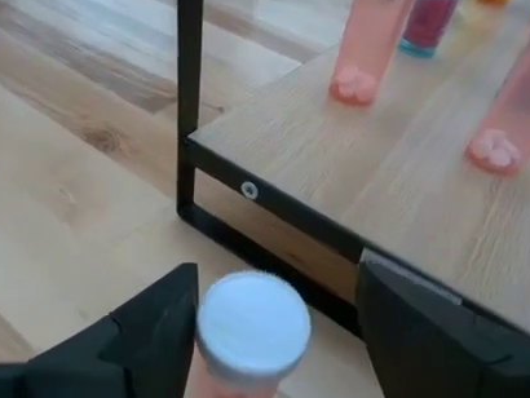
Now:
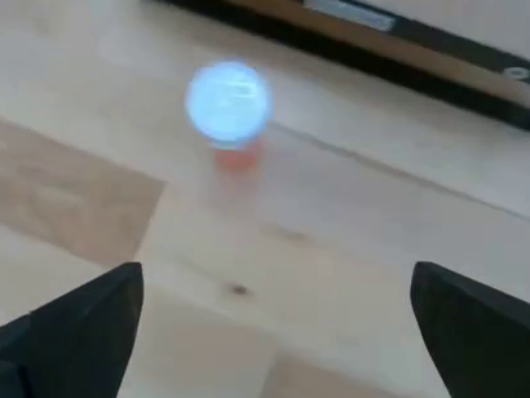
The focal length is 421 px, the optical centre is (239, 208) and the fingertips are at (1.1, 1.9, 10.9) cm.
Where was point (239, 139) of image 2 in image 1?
[261, 374]
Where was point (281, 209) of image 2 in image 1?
out of view
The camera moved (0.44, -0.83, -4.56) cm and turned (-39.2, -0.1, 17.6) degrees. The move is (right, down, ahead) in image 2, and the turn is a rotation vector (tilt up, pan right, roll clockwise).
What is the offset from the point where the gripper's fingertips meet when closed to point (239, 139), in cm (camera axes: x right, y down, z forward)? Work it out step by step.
Same point in image 1: (261, 374)
Lens distortion: small
Corrected for the turn = (261, 374) rotated by (39.2, 0.1, -17.6) degrees = (264, 64)
Parallax in y = 64 - 139 = -75 px
Pixels from centre = 64 - 208 = -144 px
Depth = (focal length * move down - pixels from centre * move ahead) / parallax = (421 * (-0.83) - (-144) * (-4.56)) / (-75) = (-349.43 - 656.64) / (-75) = -1006.07 / (-75) = 13.4 cm
Right of the camera = (x - centre x) * depth / focal length = (239 - 239) * 13.4 / 421 = 0.0 cm
Down from the camera = (y - centre y) * depth / focal length = (139 - 208) * 13.4 / 421 = -2.2 cm
Offset = (right, down, depth) - fingertips = (0.0, -2.2, 13.4) - (1.1, 1.9, 10.9) = (-1.1, -4.1, 2.5) cm
Would closing now pinch that exact spot? no
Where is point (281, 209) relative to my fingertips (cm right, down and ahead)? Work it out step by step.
Same point in image 1: out of view, so can't triangulate
Estimated depth ~ 20.0 cm
Right of the camera = (x - centre x) * depth / focal length = (281 - 239) * 20.0 / 421 = 2.0 cm
Down from the camera = (y - centre y) * depth / focal length = (209 - 208) * 20.0 / 421 = 0.0 cm
Offset = (right, down, depth) - fingertips = (2.0, 0.0, 20.0) - (1.1, 1.9, 10.9) = (0.9, -1.9, 9.1) cm
Would closing now pinch that exact spot? no
